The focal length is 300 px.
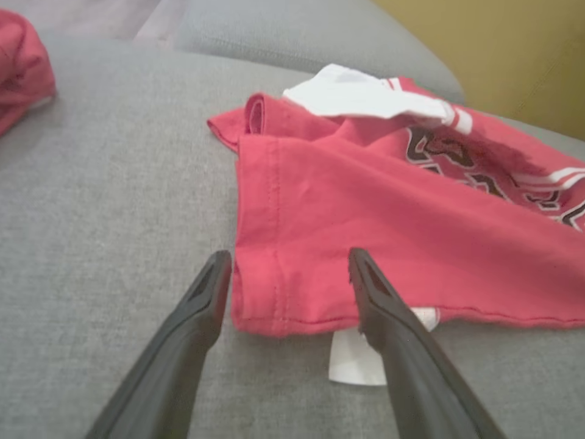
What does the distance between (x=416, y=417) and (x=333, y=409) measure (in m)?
0.05

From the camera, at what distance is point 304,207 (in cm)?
13.4

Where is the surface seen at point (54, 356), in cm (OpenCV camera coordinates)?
(-8.0, 4.6, 9.4)

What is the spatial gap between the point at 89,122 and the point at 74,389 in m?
0.15

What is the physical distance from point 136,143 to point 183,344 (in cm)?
14.0

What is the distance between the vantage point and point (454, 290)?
133 millimetres

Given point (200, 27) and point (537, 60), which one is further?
point (537, 60)

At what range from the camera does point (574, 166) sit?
204mm

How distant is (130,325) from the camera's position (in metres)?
0.11

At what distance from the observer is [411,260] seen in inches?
5.61

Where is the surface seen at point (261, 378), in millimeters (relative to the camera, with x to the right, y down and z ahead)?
(-11, 58, 105)

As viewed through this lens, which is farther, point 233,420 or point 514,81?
point 514,81

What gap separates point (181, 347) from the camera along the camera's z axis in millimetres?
67

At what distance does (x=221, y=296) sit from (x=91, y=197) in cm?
9.6

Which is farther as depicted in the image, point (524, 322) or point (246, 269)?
point (524, 322)

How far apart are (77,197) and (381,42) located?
0.60 meters

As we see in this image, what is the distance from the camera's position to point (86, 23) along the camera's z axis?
1183mm

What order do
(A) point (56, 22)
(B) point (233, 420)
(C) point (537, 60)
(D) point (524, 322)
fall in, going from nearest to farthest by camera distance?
(B) point (233, 420) < (D) point (524, 322) < (C) point (537, 60) < (A) point (56, 22)

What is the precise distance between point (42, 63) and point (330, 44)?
0.46 m

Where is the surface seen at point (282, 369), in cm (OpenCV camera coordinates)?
(-0.4, 5.6, 10.9)

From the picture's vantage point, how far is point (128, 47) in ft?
0.90

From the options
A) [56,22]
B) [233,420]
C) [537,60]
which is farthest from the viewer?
[56,22]

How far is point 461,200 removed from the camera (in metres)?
0.16
